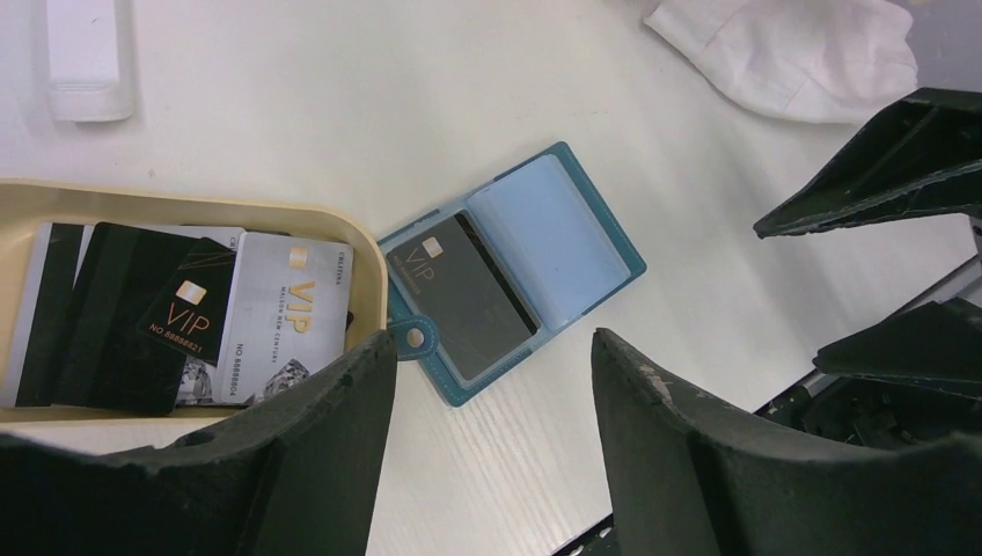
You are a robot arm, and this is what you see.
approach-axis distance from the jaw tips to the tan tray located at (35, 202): 0.091 m
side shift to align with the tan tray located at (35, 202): 0.208 m left
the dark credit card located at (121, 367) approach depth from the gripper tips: 0.034 m
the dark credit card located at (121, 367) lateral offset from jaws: 0.171 m left
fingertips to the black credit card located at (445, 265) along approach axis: 0.110 m
